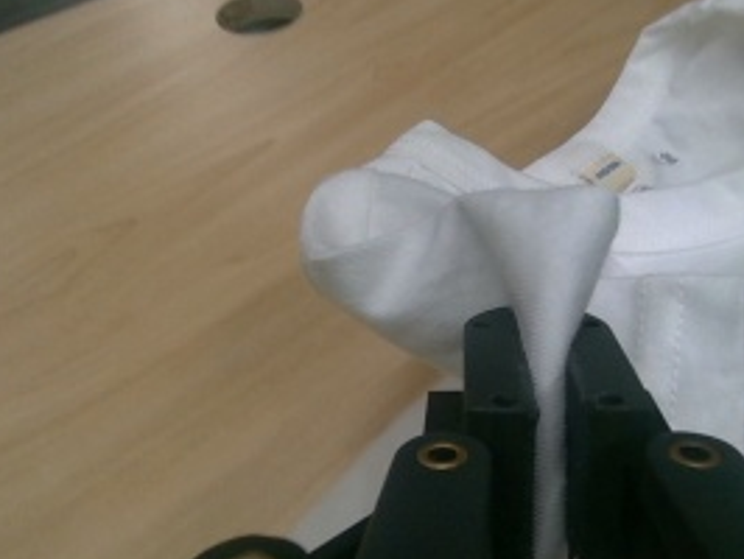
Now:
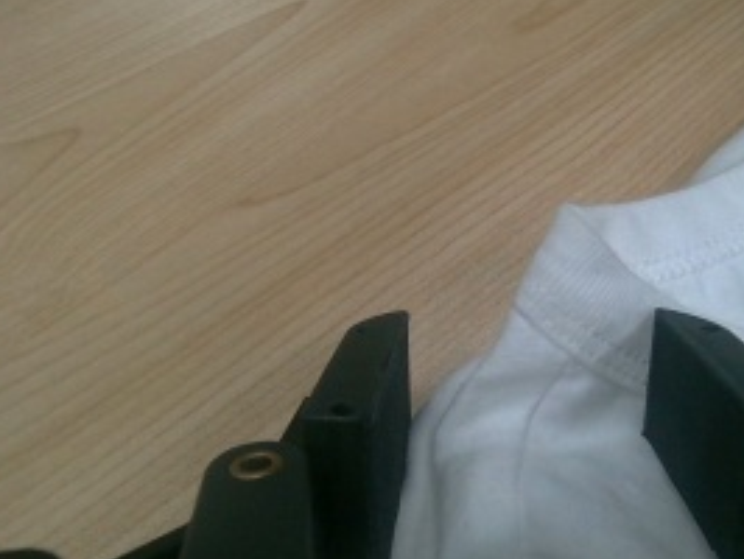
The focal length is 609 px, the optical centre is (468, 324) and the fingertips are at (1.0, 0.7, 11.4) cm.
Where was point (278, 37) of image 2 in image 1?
[258, 161]
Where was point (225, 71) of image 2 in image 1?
[224, 182]
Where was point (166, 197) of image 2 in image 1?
[187, 257]
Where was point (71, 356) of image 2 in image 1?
[132, 345]
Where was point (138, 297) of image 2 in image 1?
[170, 313]
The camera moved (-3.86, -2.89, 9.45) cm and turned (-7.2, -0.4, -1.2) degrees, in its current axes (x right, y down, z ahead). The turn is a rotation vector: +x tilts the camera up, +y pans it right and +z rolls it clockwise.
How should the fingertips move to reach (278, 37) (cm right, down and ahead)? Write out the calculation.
In image 1: (258, 161)
Lens distortion: small
Corrected for the turn = (258, 161) rotated by (7.2, 0.4, 1.2) degrees = (258, 72)
Parallax in y = 72 − 37 = 35 px
Pixels from centre = 72 − 324 = -252 px
Depth = (focal length × move down − pixels from centre × move ahead) ÷ parallax = (609 × (-2.89) − (-252) × 9.45) ÷ 35 = (-1760.01 − (-2381.4)) ÷ 35 = 621.39 ÷ 35 = 17.8 cm
Right of the camera = (x − centre x) × depth ÷ focal length = (278 − 468) × 17.8 ÷ 609 = -5.6 cm
Down from the camera = (y − centre y) × depth ÷ focal length = (37 − 324) × 17.8 ÷ 609 = -8.4 cm
Offset = (right, down, depth) − fingertips = (-5.6, -8.4, 17.8) − (1.0, 0.7, 11.4) = (-6.6, -9.1, 6.4) cm
Between the fingers? no
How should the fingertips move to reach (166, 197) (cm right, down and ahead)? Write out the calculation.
In image 1: (187, 257)
Lens distortion: small, but the parallax is too slight for a reliable depth
Estimated depth ≈ 14.4 cm
Right of the camera = (x − centre x) × depth ÷ focal length = (166 − 468) × 14.4 ÷ 609 = -7.1 cm
Down from the camera = (y − centre y) × depth ÷ focal length = (197 − 324) × 14.4 ÷ 609 = -3.0 cm
Offset = (right, down, depth) − fingertips = (-7.1, -3.0, 14.4) − (1.0, 0.7, 11.4) = (-8.1, -3.7, 3.0) cm
Between the fingers? no
